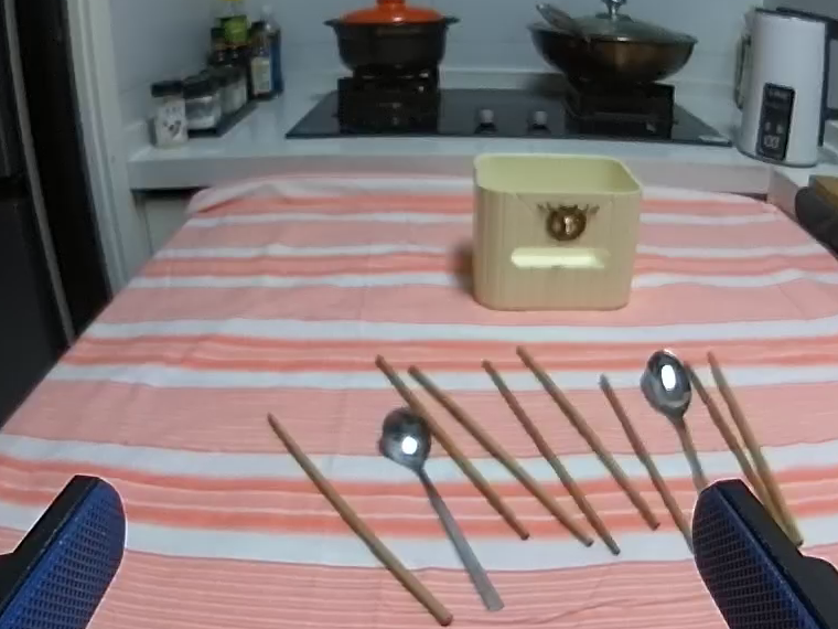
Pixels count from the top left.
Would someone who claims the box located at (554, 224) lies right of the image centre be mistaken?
no
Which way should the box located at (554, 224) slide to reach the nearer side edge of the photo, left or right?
right
